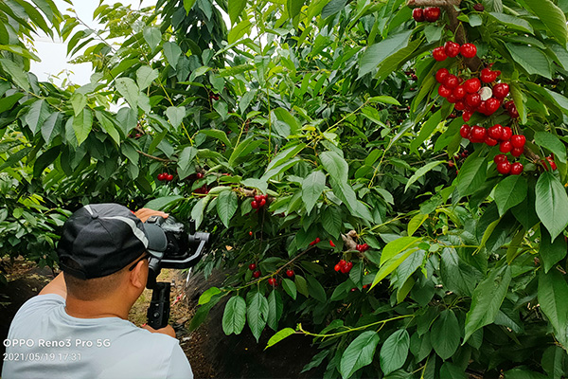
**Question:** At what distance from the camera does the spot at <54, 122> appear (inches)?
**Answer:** about 47.8 in

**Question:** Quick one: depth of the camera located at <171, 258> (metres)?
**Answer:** about 1.299 m

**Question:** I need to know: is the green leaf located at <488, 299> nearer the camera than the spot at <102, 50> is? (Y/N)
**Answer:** Y

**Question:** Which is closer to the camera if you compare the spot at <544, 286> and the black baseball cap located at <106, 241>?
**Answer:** the spot at <544, 286>

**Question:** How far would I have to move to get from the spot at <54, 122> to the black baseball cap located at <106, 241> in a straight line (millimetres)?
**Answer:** about 364 mm

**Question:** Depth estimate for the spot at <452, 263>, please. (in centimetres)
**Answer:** about 111.0 cm

